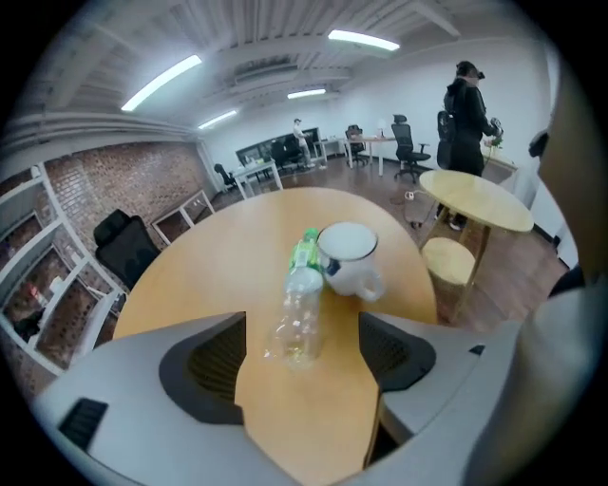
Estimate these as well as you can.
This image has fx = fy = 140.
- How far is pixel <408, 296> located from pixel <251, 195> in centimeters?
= 397
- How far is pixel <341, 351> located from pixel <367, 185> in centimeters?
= 272
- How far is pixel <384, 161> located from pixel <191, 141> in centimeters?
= 621
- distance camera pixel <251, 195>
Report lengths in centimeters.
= 360
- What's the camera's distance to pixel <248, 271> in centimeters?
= 31
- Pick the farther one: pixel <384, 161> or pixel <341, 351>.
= pixel <384, 161>
